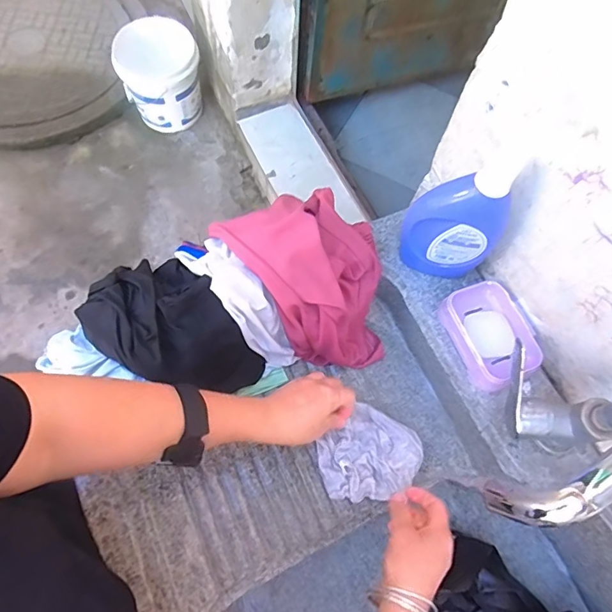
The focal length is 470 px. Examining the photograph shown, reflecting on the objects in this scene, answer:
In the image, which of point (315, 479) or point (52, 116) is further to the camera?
point (52, 116)

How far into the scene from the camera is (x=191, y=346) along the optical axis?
1.611 feet

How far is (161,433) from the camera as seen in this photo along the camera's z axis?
15.60 inches

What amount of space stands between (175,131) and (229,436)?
155.2 centimetres

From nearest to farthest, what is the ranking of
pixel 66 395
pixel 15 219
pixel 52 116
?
pixel 66 395 → pixel 15 219 → pixel 52 116

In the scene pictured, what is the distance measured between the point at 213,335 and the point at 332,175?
108.7 cm

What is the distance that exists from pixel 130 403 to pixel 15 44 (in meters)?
2.254

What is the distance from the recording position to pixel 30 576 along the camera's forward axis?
0.251 meters

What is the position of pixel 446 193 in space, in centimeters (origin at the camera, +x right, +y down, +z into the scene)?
(15.3, -12.2, 50.8)

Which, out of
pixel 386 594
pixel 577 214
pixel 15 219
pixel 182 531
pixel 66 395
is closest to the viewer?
pixel 66 395

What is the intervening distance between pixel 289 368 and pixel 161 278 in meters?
0.203

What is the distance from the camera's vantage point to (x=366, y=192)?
5.128 feet

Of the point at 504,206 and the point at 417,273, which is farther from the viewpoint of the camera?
the point at 417,273

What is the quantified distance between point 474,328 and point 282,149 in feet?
3.580

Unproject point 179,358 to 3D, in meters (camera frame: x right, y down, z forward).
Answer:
(-0.133, 0.055, 0.492)

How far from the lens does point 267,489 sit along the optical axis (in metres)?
0.544

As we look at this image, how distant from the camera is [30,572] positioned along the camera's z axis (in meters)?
0.252

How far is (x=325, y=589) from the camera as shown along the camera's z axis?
2.062 feet

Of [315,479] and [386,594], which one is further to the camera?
[315,479]

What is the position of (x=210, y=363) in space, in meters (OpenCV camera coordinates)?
(-0.106, 0.064, 0.519)

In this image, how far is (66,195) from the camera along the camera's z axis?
1.600 m

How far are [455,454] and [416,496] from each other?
0.116 m

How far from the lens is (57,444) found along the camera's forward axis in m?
0.341
